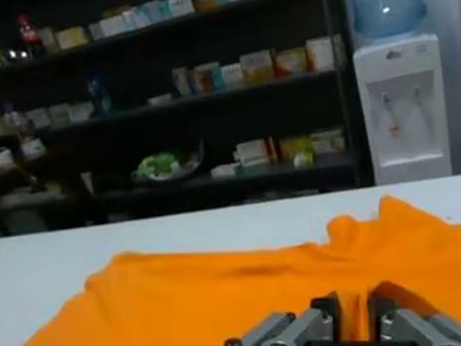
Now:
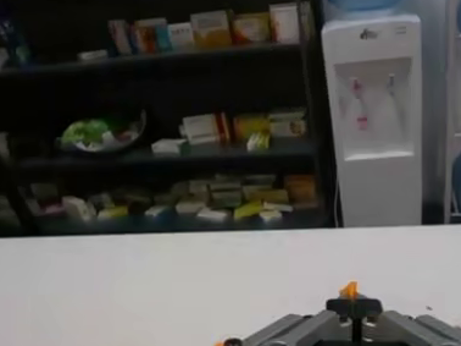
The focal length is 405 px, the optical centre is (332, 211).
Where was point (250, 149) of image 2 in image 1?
[297, 165]
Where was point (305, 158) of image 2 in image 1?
[345, 169]
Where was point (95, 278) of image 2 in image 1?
[218, 231]
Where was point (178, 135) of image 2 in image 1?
[233, 159]
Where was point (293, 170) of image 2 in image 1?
[335, 184]
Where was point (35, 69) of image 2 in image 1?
[115, 116]
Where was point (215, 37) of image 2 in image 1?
[261, 73]
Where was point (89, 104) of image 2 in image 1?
[156, 141]
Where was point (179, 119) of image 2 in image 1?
[233, 146]
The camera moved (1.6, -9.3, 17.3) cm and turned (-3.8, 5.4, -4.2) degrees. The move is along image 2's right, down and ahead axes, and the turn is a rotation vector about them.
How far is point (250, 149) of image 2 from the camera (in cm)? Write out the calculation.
Match in image 1: (297, 165)
Lens distortion: small
Without the rotation = (297, 165) rotated by (3.8, -5.4, 4.2) degrees = (262, 133)
Disparity in y = 133 − 149 = -16 px
Pixels from centre = 133 − 211 = -78 px
Depth = (focal length × move down − pixels from centre × move ahead) ÷ disparity = (405 × (-9.3) − (-78) × 17.3) ÷ (-16) = (-3766.5 − (-1349.4)) ÷ (-16) = -2417.1 ÷ (-16) = 151.1 cm
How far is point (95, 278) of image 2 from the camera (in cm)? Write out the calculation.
Match in image 1: (218, 231)
Lens distortion: small
Without the rotation = (218, 231) rotated by (3.8, -5.4, 4.2) degrees = (175, 194)
Disparity in y = 194 − 278 = -84 px
Pixels from centre = 194 − 211 = -17 px
Depth = (focal length × move down − pixels from centre × move ahead) ÷ disparity = (405 × (-9.3) − (-17) × 17.3) ÷ (-84) = (-3766.5 − (-294.1)) ÷ (-84) = -3472.4 ÷ (-84) = 41.3 cm
